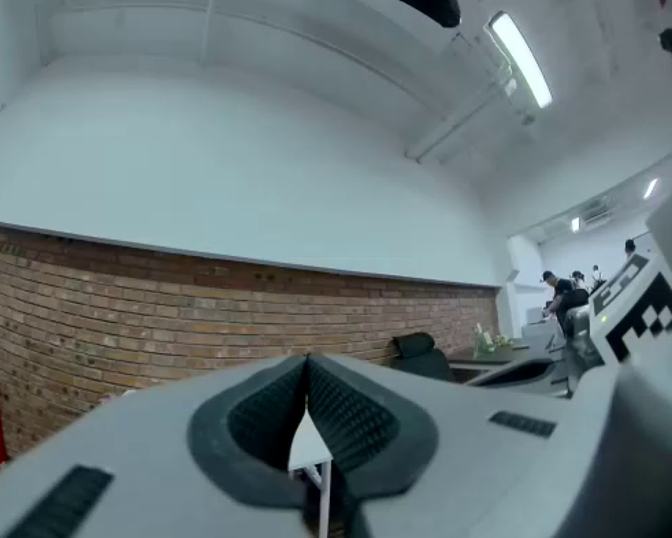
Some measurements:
[INFO] lens-to-spot at (236,86) distance: 110.2cm
[INFO] the spot at (207,103) range from camera: 95.1cm
[INFO] the spot at (196,160) depth value: 85.7cm
[INFO] the spot at (188,149)/the spot at (466,210) farther from lens: The spot at (466,210)
[INFO] the spot at (334,344) depth: 119.6cm
